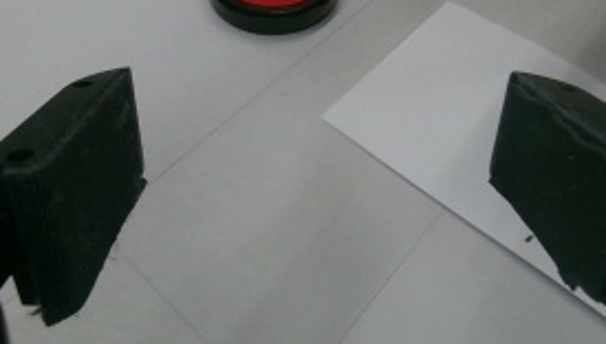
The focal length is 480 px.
By how much does the camera's distance to the spot at pixel (x=36, y=87) exceed its distance to the spot at pixel (x=571, y=208), in centimeters?
13.6 centimeters

By how much does the camera's distance to the spot at pixel (x=404, y=208) exceed its distance to the spot at pixel (x=523, y=126), in centimeters?
10.5 centimeters

How far into the scene is the spot at pixel (x=439, y=301), counting from the camera, in centimeters?
16.9 centimeters

I want to know how far the spot at pixel (x=510, y=274) is from the camera. Report lengths in centimeters.
17.5 centimeters

Camera-to-spot at pixel (x=366, y=292) range, in centimeters?
17.0 centimeters

